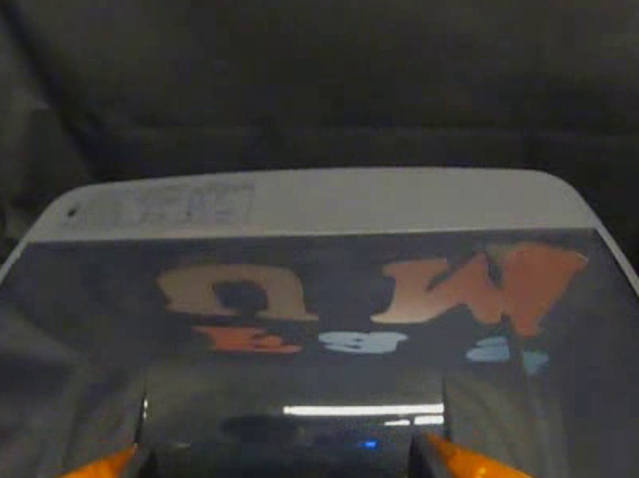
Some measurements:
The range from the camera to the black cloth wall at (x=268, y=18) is 53.6 centimetres.
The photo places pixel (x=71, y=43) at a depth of 56.5 centimetres.
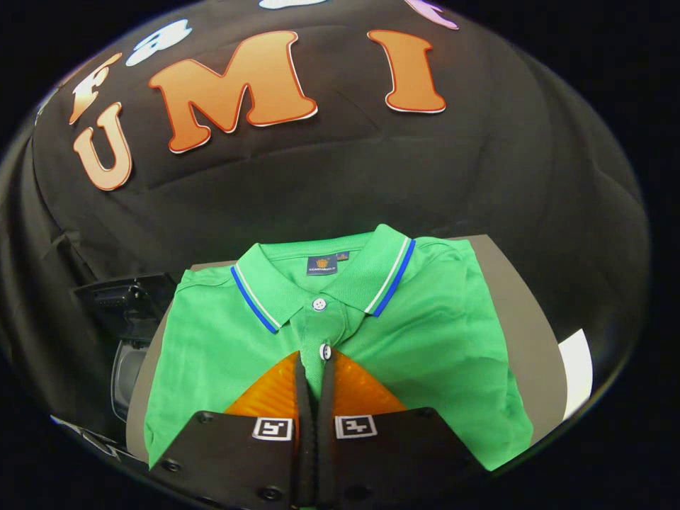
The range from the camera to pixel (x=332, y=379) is 10.3 centimetres.
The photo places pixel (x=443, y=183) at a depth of 58.9 centimetres.
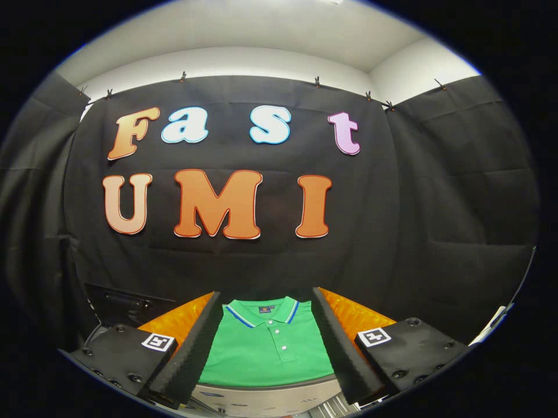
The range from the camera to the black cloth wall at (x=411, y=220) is 87.0 centimetres.
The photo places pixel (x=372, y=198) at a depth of 91.8 centimetres.
